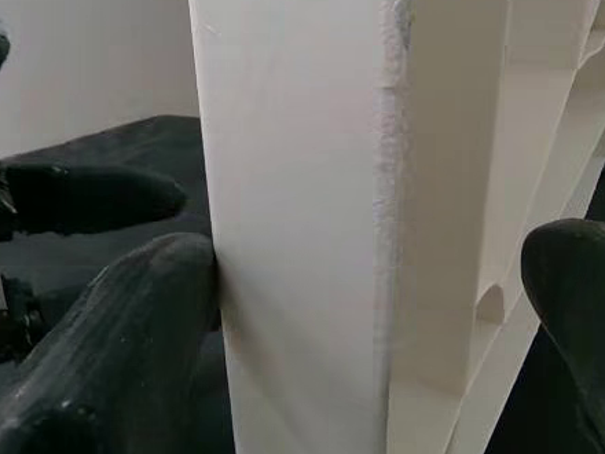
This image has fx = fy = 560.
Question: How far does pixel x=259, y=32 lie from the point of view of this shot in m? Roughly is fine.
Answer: 0.07

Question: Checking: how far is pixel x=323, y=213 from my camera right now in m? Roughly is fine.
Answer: 0.08

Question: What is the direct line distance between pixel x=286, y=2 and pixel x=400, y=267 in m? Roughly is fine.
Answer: 0.04

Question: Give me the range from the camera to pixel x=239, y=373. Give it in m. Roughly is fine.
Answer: 0.10

